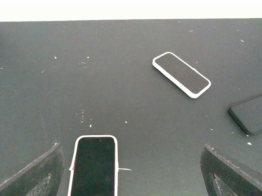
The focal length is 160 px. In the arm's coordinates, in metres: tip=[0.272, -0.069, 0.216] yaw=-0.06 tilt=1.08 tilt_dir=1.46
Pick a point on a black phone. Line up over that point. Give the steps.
Black phone: at (250, 114)
Where the gripper would land: (119, 192)
Error right in the image ≈ 0.288 m
Error up in the image ≈ 0.161 m
Image right, in the arm's axes = (cos(yaw), sin(yaw)) = (cos(-0.06), sin(-0.06)) = (0.998, -0.060)
Image up, in the arm's axes = (-sin(yaw), cos(yaw)) = (0.060, 0.998)
Move = error right × image right + error up × image up = 0.288 × (0.998, -0.060) + 0.161 × (0.060, 0.998) = (0.297, 0.143) m
Target = tip + move = (0.272, -0.069) + (0.297, 0.143) = (0.569, 0.074) m
Distance to move = √(0.297² + 0.143²) = 0.330 m
Lined up to begin with (within 0.02 m)? 0.330 ≥ 0.02, so no
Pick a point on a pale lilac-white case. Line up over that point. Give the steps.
Pale lilac-white case: at (181, 74)
Where the gripper would land: (119, 192)
Error right in the image ≈ 0.146 m
Error up in the image ≈ 0.274 m
Image right, in the arm's axes = (cos(yaw), sin(yaw)) = (cos(-0.06), sin(-0.06)) = (0.998, -0.060)
Image up, in the arm's axes = (-sin(yaw), cos(yaw)) = (0.060, 0.998)
Move = error right × image right + error up × image up = 0.146 × (0.998, -0.060) + 0.274 × (0.060, 0.998) = (0.162, 0.265) m
Target = tip + move = (0.272, -0.069) + (0.162, 0.265) = (0.434, 0.196) m
Distance to move = √(0.162² + 0.265²) = 0.311 m
Lined up to begin with (within 0.02 m)? 0.311 ≥ 0.02, so no
